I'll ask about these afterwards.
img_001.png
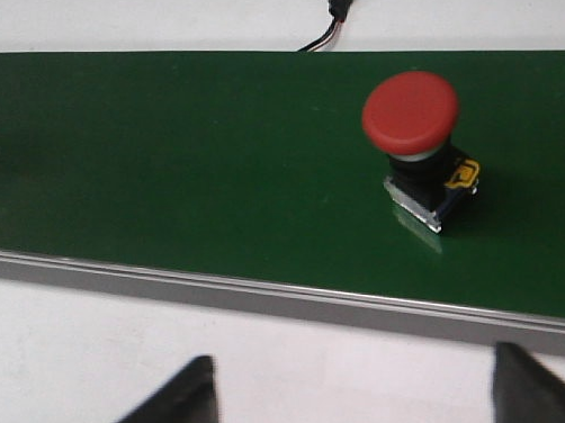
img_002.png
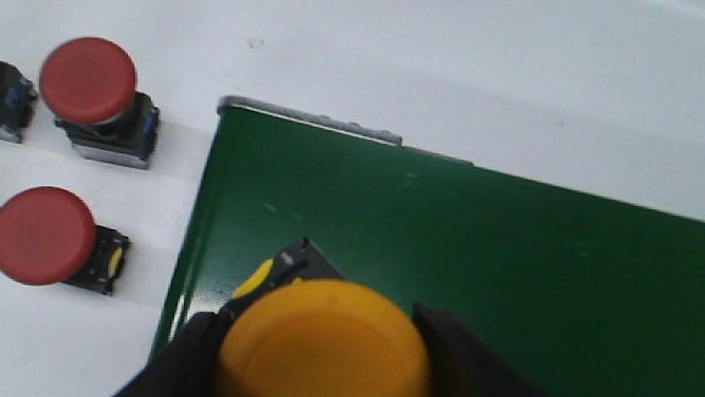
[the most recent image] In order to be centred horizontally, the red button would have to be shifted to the right.
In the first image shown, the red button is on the right.
